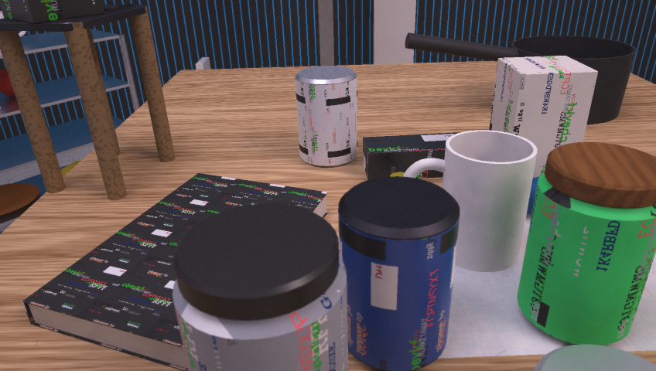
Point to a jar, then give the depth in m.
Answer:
[589,242], 0.299 m

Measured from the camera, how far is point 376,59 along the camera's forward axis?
2.38 meters

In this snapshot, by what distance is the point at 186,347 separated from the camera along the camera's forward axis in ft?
0.72

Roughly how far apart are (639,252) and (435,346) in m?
0.14

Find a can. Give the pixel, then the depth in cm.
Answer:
(398,270), 28.2 cm

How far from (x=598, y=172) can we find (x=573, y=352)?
107 mm

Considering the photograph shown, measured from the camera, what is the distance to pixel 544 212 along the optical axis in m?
0.32

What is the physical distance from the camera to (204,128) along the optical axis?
29.41 inches

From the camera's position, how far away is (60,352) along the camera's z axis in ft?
1.15

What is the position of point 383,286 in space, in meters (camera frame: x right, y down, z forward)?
(0.032, 0.059, 0.289)

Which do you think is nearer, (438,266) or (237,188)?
(438,266)

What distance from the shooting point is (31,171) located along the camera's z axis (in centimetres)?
242.2

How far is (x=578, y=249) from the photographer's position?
1.000ft

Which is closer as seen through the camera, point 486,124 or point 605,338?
point 605,338

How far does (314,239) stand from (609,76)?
0.63 metres

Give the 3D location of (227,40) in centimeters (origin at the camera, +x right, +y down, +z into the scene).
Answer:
(-53.0, -76.8, 262.0)

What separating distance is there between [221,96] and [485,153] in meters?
0.58

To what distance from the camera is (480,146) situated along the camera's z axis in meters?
0.43

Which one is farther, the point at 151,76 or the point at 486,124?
the point at 486,124
